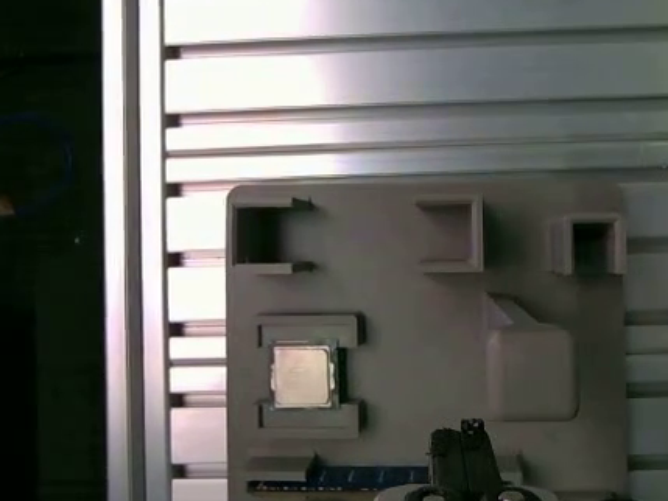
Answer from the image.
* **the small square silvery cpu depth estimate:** 0.33 m
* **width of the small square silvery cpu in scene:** 0.03 m
